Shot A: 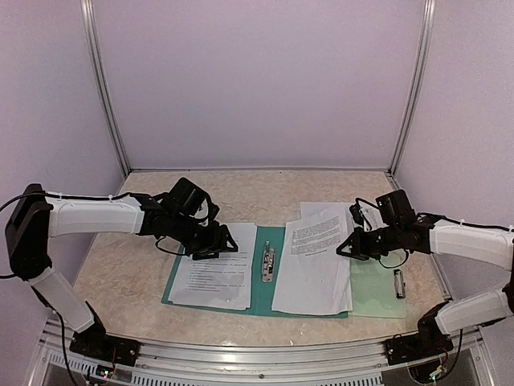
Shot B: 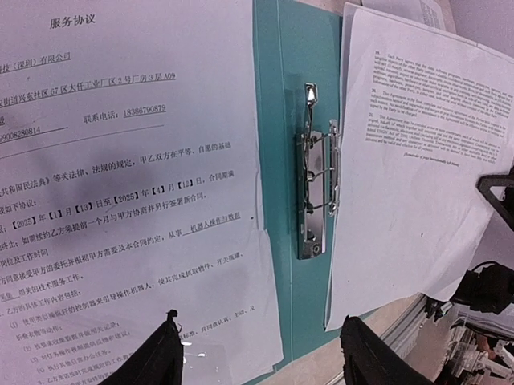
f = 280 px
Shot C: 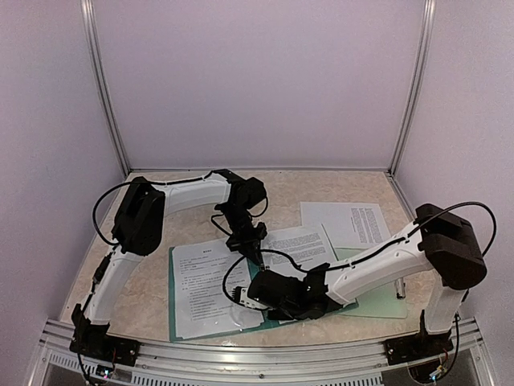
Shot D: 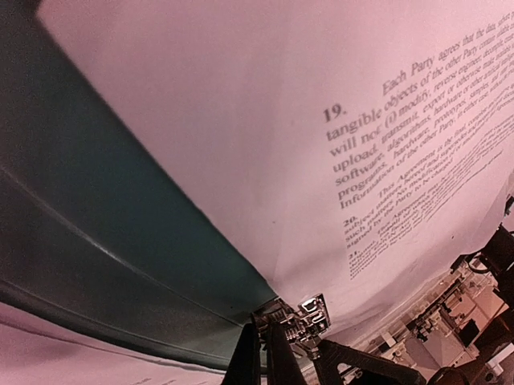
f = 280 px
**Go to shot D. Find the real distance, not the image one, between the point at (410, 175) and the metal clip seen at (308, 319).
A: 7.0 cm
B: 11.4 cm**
A

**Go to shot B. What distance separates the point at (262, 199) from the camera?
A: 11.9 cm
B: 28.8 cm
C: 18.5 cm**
C

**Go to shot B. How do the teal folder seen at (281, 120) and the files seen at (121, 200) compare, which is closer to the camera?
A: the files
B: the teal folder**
A

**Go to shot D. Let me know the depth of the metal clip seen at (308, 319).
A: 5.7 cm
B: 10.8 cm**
B

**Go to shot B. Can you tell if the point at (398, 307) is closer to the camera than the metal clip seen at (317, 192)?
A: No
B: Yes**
A

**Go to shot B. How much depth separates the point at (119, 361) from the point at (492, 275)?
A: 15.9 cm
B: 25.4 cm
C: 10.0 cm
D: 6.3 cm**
B

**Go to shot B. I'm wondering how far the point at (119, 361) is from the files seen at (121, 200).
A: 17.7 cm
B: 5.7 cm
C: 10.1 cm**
C

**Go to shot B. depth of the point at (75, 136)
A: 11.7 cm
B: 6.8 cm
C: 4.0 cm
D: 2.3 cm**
A

